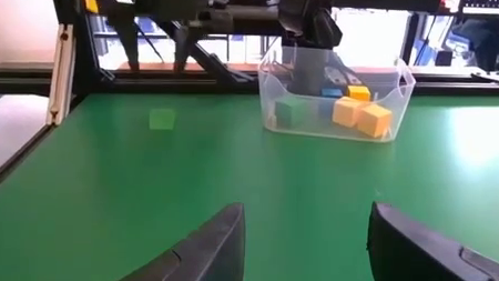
If you trim the photo inward from its left edge, which gets cut off first, the small green block at [292, 106] or the yellow cube at [375, 116]?
the small green block
If the yellow cube at [375, 116] slid steadily rightward across the picture while the small green block at [292, 106] stayed put, would their side-to-side gap shrink at first?
no
Turning the photo upside down by spinning it 180 degrees, on which side would the yellow block at [346, 111] appear, right or left?
left
